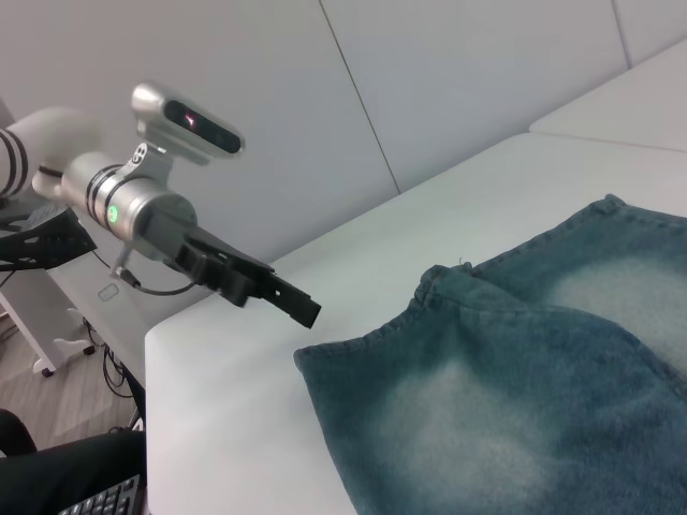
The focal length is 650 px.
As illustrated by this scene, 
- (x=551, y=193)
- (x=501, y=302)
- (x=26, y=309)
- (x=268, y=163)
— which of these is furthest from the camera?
(x=26, y=309)

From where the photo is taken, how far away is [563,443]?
1.218 feet

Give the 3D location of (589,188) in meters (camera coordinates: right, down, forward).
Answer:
(0.242, -0.072, 0.661)

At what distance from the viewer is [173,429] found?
0.586 meters

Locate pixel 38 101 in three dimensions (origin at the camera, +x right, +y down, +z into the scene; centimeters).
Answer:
(-35.4, -17.9, 74.4)

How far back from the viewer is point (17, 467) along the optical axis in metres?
0.910

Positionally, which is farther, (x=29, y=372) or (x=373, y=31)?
(x=29, y=372)

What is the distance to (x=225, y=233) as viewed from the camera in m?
0.860

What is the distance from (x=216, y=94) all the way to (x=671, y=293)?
56.8 centimetres

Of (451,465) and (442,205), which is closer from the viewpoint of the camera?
(451,465)

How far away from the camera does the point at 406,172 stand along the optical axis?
91.1cm

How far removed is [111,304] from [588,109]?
1381mm

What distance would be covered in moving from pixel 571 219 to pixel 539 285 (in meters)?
0.093

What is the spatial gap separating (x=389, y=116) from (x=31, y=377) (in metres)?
2.907

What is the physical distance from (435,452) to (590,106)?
0.645 metres

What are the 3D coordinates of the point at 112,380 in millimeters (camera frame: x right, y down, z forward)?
(-986, 502, 2710)

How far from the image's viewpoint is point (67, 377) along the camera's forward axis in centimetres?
297.8

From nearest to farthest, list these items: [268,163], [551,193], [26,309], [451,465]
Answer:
[451,465]
[551,193]
[268,163]
[26,309]

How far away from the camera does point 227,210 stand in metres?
0.851

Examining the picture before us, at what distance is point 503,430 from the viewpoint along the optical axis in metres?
0.402

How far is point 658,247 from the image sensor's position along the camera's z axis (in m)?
0.498

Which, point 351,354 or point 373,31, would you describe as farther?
point 373,31

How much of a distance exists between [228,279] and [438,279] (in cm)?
19.1
